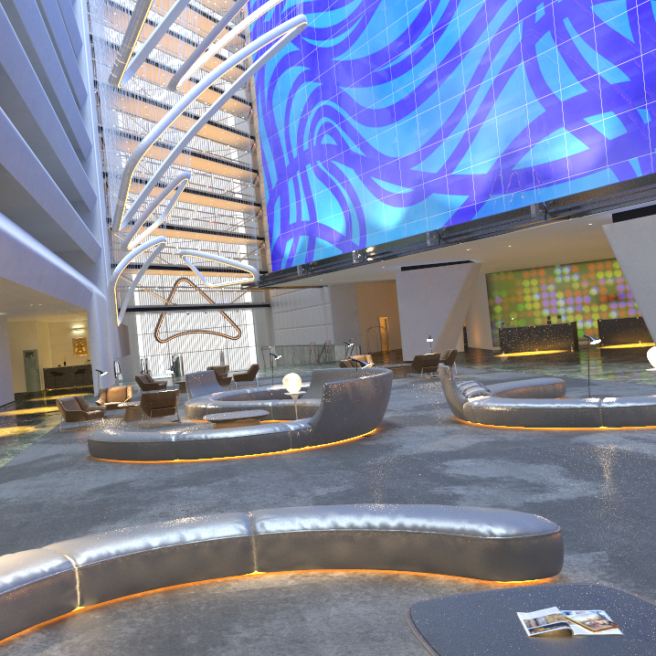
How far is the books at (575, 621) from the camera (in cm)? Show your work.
Edge pixels: (520, 622), (612, 620)
Actual span ~ 42.0 cm
Span in the image = sqrt((612 - 520)**2 + (622 - 620)**2) = 92 px
Focal length ~ 810 px
Depth = focal length * actual span / span in the image = 810 * 42.0 / 92 = 369.8 cm
